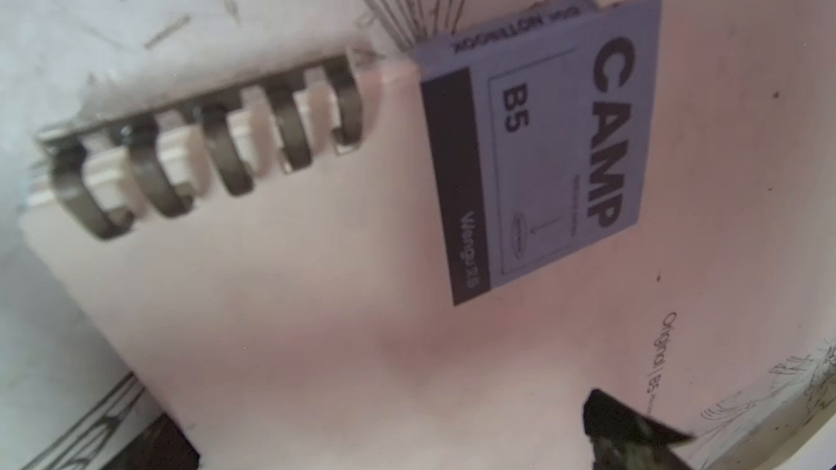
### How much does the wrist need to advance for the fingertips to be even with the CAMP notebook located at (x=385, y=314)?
Still 0.010 metres.

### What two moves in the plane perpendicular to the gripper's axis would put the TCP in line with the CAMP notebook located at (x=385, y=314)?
The gripper should go 0.002 metres left and 0.024 metres up.

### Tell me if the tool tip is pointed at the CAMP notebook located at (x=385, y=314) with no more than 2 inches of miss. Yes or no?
Yes

